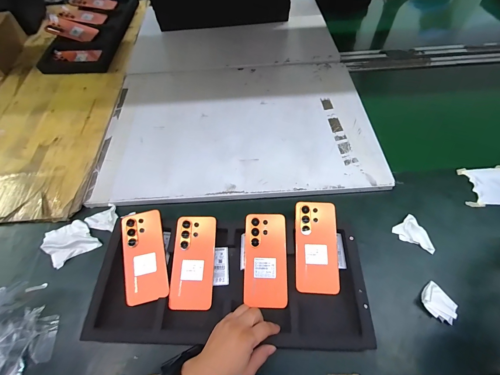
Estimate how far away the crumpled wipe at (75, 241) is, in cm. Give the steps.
Edge pixels: (45, 252), (89, 229)
Actual span across the line of sight ≈ 10.2 cm
Span in pixels = sqrt((89 - 45)^2 + (252 - 229)^2) = 50 px
Focal length ≈ 260 px
Distance from the camera = focal length * actual span / span in pixels = 260 * 10.2 / 50 = 53.0 cm
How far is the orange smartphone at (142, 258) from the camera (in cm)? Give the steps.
Edge pixels: (139, 213), (148, 302)
Actual span across the line of sight ≈ 17.2 cm
Span in pixels = sqrt((148 - 139)^2 + (302 - 213)^2) = 89 px
Distance from the camera = focal length * actual span / span in pixels = 260 * 17.2 / 89 = 50.2 cm
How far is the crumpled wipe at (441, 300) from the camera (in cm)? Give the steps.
Edge pixels: (424, 286), (455, 319)
Actual span across the line of sight ≈ 8.2 cm
Span in pixels = sqrt((455 - 424)^2 + (319 - 286)^2) = 45 px
Distance from the camera = focal length * actual span / span in pixels = 260 * 8.2 / 45 = 47.4 cm
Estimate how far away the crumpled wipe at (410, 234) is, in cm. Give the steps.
Edge pixels: (404, 219), (433, 254)
Actual span across the line of sight ≈ 9.6 cm
Span in pixels = sqrt((433 - 404)^2 + (254 - 219)^2) = 45 px
Distance from the camera = focal length * actual span / span in pixels = 260 * 9.6 / 45 = 55.5 cm
